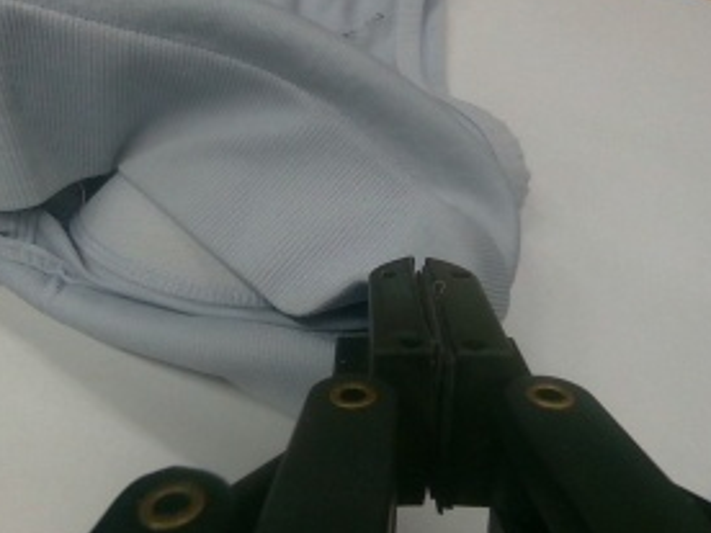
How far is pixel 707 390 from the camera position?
0.190m

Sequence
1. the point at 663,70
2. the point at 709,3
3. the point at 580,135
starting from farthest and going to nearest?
1. the point at 709,3
2. the point at 663,70
3. the point at 580,135

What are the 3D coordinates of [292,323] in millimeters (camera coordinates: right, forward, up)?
(-17, 152, -15)

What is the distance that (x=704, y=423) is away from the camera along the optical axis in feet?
0.597

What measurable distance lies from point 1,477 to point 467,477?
13.6 cm

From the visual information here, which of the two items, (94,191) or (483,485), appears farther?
(94,191)

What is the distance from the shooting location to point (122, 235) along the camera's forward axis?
0.171 meters

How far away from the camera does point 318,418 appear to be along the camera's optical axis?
0.219ft

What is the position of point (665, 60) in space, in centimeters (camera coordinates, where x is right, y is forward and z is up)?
(17.3, 31.1, 11.5)

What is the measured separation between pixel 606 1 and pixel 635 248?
0.200 m

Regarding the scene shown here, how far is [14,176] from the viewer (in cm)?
16.6

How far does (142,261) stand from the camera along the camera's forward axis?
168 millimetres

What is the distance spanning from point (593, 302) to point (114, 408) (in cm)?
16.8

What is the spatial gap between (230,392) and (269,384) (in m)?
0.018

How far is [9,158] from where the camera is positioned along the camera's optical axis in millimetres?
162

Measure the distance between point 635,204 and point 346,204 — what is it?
0.154 meters

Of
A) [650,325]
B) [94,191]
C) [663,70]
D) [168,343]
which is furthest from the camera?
[663,70]

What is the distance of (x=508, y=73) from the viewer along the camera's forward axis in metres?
0.286

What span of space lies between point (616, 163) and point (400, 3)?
13.5 cm

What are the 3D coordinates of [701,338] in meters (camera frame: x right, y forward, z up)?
(0.127, 0.202, -0.027)

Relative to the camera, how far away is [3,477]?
0.151 m

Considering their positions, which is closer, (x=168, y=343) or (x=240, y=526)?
(x=240, y=526)

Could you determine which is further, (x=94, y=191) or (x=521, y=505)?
(x=94, y=191)
